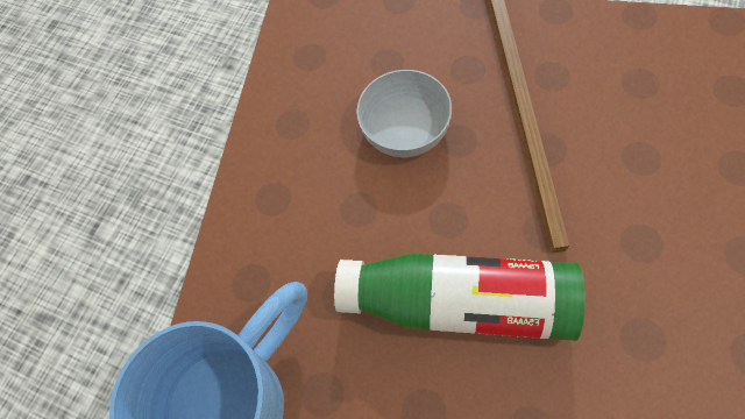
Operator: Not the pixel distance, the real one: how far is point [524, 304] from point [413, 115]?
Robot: 157 mm
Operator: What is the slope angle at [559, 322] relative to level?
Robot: 49°
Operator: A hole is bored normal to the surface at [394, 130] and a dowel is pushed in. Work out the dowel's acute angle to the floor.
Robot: 90°
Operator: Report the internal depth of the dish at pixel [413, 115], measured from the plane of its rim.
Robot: 21 mm
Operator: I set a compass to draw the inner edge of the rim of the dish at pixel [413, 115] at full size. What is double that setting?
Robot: 60 mm
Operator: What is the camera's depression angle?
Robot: 66°
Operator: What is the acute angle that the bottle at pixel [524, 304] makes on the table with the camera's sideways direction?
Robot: 5°
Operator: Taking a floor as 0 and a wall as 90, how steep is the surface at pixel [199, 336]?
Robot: 86°
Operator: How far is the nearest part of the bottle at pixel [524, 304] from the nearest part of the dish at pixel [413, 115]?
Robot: 69 mm
